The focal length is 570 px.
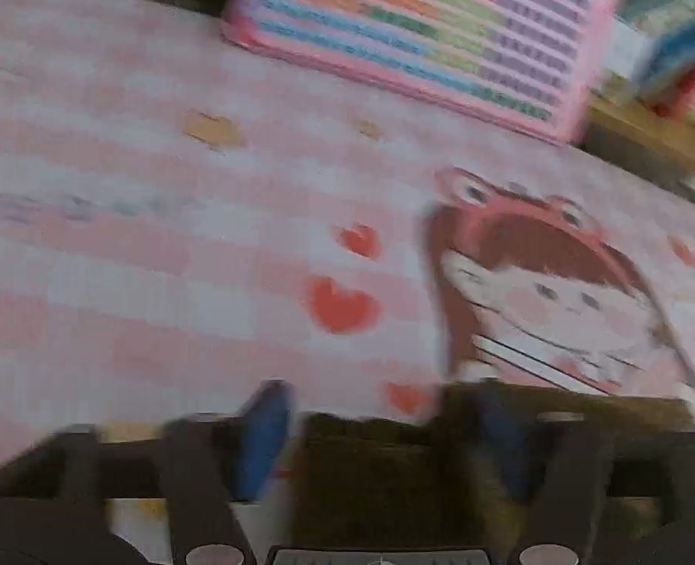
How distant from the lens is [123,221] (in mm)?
254

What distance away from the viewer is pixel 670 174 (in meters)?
0.588

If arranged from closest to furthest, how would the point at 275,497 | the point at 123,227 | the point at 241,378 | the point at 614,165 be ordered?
1. the point at 275,497
2. the point at 241,378
3. the point at 123,227
4. the point at 614,165

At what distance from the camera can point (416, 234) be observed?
0.326 meters

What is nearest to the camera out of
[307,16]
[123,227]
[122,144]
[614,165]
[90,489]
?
[90,489]

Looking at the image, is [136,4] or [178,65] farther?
[136,4]

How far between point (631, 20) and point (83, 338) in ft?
1.866

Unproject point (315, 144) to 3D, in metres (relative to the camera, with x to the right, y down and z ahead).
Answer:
(-0.021, -0.086, 0.351)

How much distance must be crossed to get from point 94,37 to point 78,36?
1.2cm

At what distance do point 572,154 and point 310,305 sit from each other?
35.1 cm

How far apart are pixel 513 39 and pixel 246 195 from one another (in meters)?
0.289

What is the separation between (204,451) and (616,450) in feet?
0.228

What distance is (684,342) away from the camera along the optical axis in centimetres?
35.6

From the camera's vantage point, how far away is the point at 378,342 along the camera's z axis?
0.261 metres

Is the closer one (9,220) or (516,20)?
(9,220)

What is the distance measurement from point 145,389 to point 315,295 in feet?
0.312

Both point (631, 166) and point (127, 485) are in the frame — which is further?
point (631, 166)

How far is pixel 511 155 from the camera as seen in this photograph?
445 millimetres

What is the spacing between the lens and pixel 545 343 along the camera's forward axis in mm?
303

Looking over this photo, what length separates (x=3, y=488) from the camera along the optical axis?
2.87 inches

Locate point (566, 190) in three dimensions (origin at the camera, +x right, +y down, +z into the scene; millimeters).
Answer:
(179, -75, 440)

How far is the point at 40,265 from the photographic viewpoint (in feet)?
0.722

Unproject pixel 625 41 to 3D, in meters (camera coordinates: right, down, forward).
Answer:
(0.280, -0.243, 0.491)
